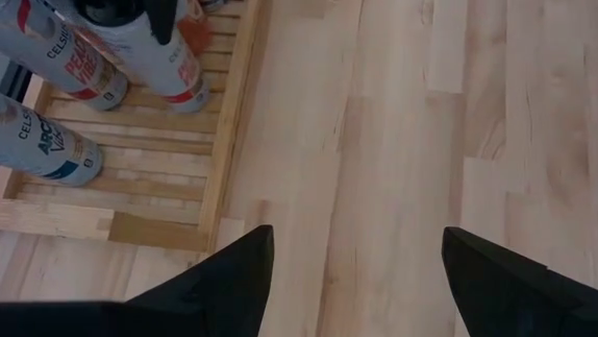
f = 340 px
the can at <45, 150> separation from fingertips - 0.349 m
